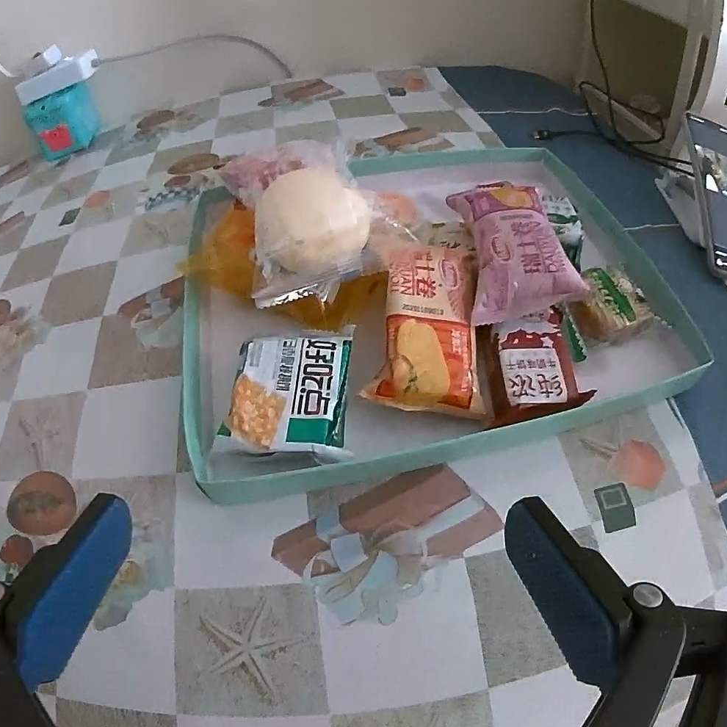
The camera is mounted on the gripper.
[request] If the camera were pointing due north, would the pink pack at column 518, row 248 be east or west of the green cracker pack at column 288, row 399?
[reply] east
[request] To protect a centred gripper from the red pack at column 534, row 377, on which side should a bumper pad go, left or right?
[reply] right
